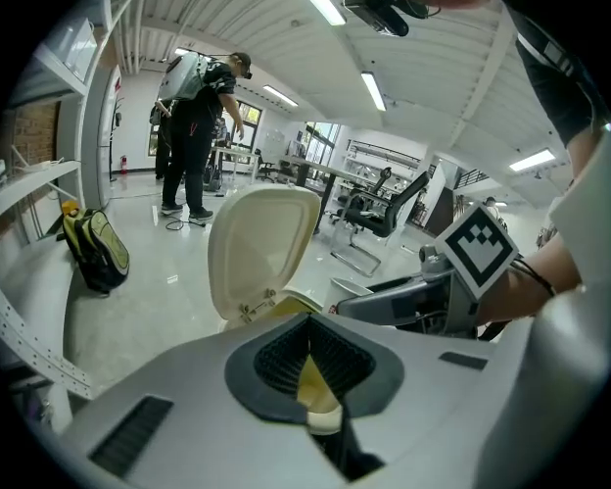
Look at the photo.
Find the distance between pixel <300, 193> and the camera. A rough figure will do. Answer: 19 centimetres
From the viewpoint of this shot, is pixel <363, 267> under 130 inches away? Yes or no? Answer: Yes
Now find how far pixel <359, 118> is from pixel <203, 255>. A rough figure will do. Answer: 488 centimetres
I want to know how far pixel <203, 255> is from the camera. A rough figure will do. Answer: 89 centimetres
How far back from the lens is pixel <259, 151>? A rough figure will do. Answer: 441 centimetres
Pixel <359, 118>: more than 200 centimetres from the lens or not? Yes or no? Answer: Yes
